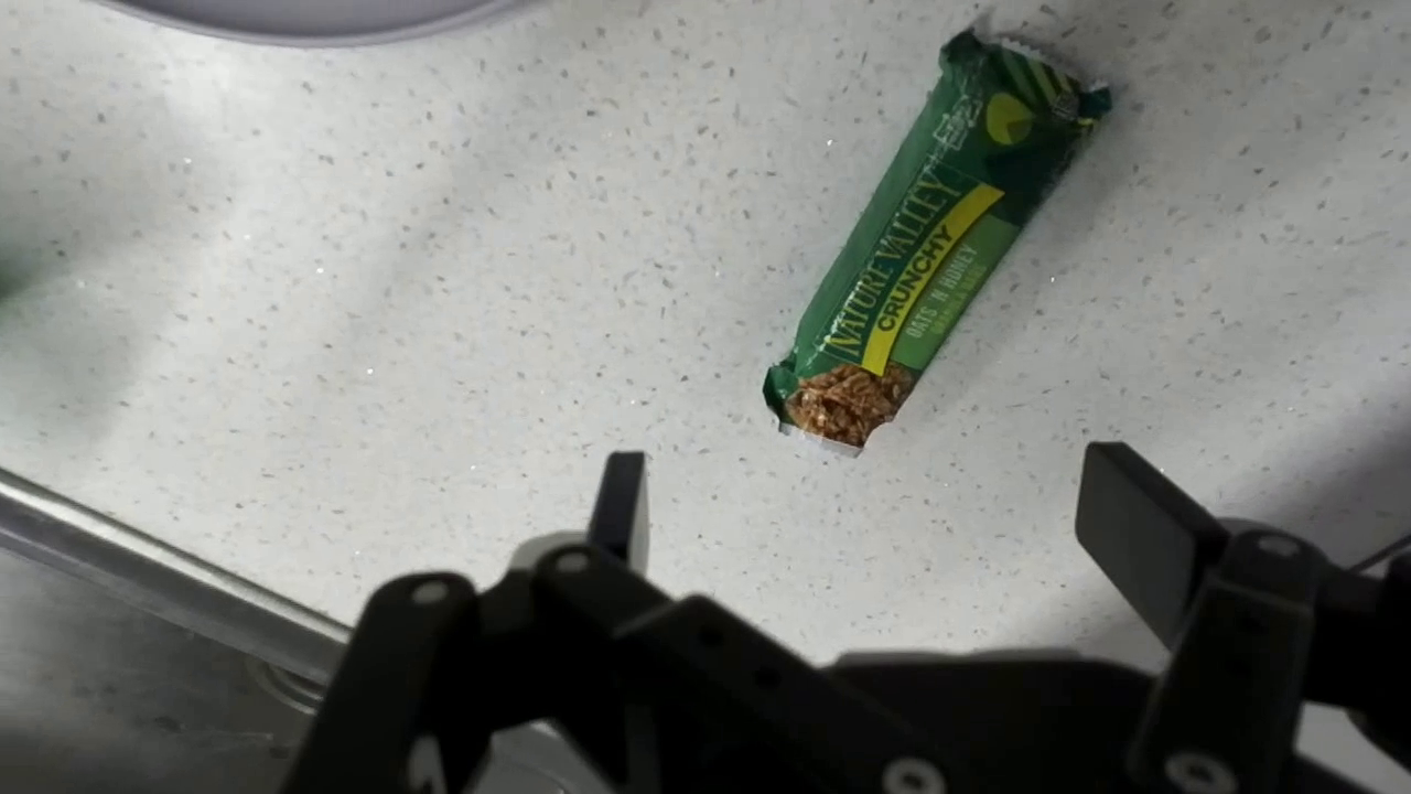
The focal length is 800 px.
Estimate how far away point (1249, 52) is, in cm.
22.5
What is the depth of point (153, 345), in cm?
27.3
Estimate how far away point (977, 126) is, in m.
0.211
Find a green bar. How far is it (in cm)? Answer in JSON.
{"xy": [921, 248], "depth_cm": 23.0}
